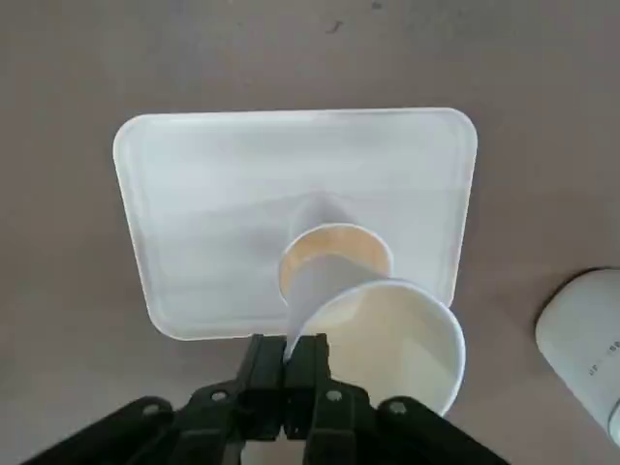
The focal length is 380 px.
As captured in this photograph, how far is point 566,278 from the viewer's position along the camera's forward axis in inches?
15.42

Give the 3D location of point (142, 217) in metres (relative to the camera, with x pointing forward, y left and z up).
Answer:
(0.331, 0.151, 0.017)

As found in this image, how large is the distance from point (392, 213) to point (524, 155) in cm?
12.9

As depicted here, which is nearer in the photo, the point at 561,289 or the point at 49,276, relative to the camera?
the point at 49,276

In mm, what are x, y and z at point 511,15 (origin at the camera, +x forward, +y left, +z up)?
(292, -157, 174)

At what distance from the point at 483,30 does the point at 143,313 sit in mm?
396

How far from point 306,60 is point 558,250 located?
309 millimetres

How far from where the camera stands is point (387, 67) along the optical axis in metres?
0.301

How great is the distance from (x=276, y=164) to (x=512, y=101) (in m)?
0.209

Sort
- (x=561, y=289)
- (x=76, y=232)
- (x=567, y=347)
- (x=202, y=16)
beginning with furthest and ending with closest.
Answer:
(x=561, y=289) → (x=567, y=347) → (x=76, y=232) → (x=202, y=16)

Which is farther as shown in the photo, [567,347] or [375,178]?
[567,347]

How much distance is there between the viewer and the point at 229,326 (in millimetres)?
382

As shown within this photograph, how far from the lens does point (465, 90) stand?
312 mm

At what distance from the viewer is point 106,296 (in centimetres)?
36.3

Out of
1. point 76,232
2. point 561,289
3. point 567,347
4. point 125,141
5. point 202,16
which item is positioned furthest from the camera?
point 561,289

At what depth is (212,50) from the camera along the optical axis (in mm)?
287

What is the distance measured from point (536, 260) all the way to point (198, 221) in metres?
0.336

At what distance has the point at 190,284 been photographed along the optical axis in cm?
36.0

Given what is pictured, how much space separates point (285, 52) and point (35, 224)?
0.264 metres

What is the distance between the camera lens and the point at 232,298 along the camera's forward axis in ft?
1.210

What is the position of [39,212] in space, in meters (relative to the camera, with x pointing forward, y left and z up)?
(0.327, 0.241, 0.021)

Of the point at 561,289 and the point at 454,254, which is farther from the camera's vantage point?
the point at 561,289

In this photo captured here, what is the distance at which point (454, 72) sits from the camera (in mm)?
305
